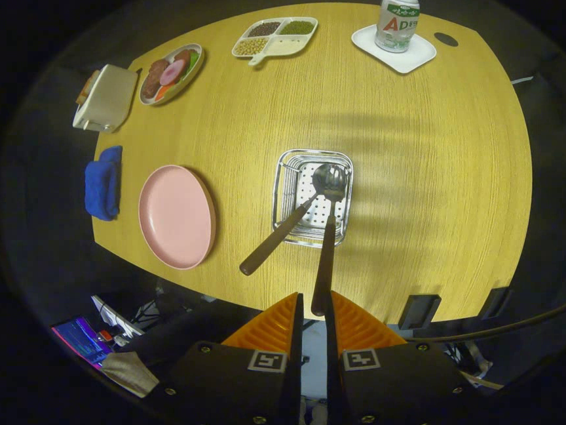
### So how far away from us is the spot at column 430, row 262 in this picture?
Roughly 246 millimeters.

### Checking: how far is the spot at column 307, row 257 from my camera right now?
Roughly 304 millimeters.

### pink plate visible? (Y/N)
Y.

